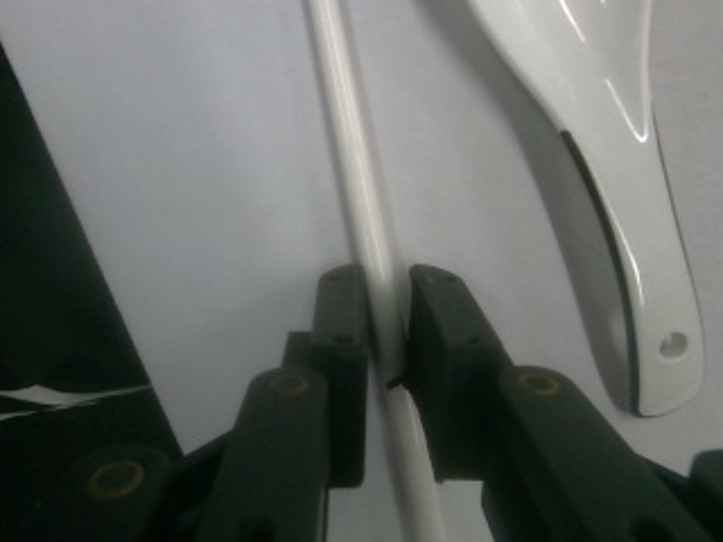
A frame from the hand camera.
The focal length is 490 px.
> Judge whether the spot at pixel (681,389) lies more than 200 millimetres away from the camera.
no
> From this vantage point, how far off is the spot at pixel (441,37)? A rough figure will do. Say it as you would aloud.
one hundred four millimetres
> is the spot at pixel (312,396) further away than 40 millimetres from cam
yes
> Can you tell how far the spot at pixel (168,44) is from the camera? A rough figure will do. Say it as you would aloud.
one hundred millimetres
> For this image, is the spot at pixel (236,55) less than 40 millimetres away from the camera?
no
> From the camera's point of view, is the spot at pixel (75,303) more than 320 millimetres away?
no
> How much distance separates the camera from the spot at pixel (685,326)? A rough figure will do. Say it as you would aloud.
one hundred three millimetres
